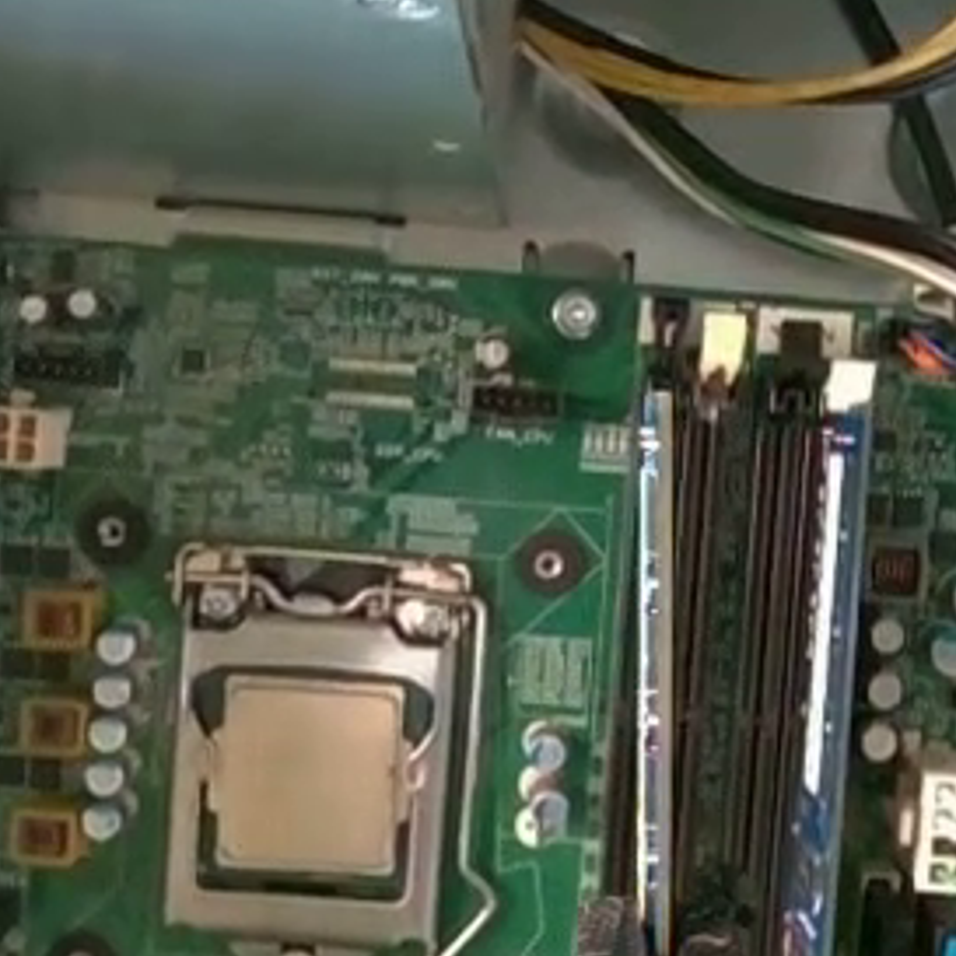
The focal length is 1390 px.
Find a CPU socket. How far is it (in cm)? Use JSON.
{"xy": [334, 667], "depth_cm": 23.6}
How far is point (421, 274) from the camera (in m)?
0.241
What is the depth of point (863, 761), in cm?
23.4
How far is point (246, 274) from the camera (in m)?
0.241
